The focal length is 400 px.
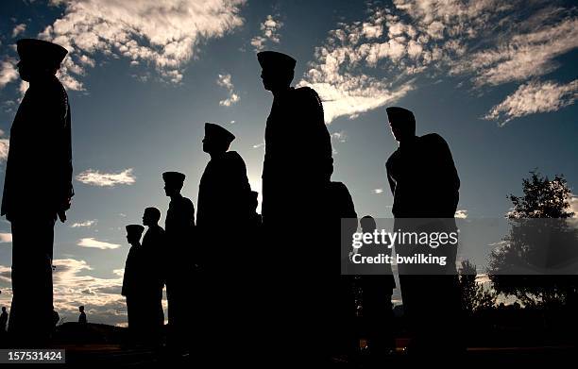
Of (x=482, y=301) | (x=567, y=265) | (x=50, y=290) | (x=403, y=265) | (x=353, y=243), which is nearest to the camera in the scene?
(x=50, y=290)

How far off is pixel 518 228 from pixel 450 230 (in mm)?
34013

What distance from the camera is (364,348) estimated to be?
851 cm

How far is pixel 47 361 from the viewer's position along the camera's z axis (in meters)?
3.16

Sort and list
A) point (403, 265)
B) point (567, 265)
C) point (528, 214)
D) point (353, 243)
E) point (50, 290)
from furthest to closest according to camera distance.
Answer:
point (528, 214) > point (567, 265) > point (353, 243) > point (403, 265) > point (50, 290)

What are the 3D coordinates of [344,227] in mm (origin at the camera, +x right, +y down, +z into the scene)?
(588, 463, 4223)

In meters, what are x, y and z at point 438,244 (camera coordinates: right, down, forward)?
(1.49, 0.60, 3.94)

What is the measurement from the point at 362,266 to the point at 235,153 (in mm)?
3361

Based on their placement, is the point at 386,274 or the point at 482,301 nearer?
the point at 386,274

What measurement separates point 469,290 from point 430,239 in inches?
2331

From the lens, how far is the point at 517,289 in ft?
101

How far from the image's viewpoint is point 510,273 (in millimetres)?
31812

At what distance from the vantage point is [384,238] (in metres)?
7.96

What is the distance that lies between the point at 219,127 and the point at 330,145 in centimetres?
284

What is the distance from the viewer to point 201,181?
563 cm

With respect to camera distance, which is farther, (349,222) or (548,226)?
(548,226)

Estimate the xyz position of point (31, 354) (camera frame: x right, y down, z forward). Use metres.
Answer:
(-2.06, 1.36, 3.18)

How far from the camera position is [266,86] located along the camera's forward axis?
12.9 ft

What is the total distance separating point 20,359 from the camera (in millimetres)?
3154

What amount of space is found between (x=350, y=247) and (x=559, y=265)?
99.4 feet

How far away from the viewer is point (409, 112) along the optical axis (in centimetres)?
448

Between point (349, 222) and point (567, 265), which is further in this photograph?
point (567, 265)

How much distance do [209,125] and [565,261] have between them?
3237 centimetres
